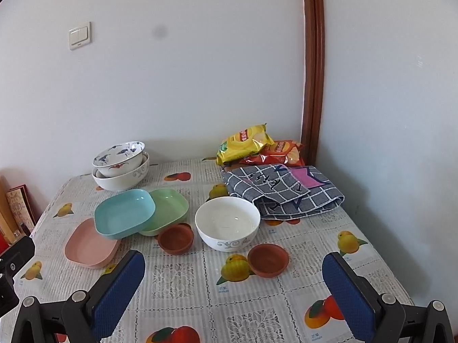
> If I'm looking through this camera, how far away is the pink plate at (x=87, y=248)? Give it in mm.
Approximately 373 mm.
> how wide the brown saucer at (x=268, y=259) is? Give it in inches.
About 2.8 in across.
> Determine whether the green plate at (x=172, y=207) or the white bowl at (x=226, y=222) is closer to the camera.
The white bowl is in front.
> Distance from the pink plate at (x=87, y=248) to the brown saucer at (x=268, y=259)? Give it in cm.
Around 39.0 cm, point to point.
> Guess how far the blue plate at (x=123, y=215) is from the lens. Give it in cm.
The blue plate at (x=123, y=215) sits about 43.0 cm away.
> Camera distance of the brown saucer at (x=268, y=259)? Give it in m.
Looks like 0.353 m.
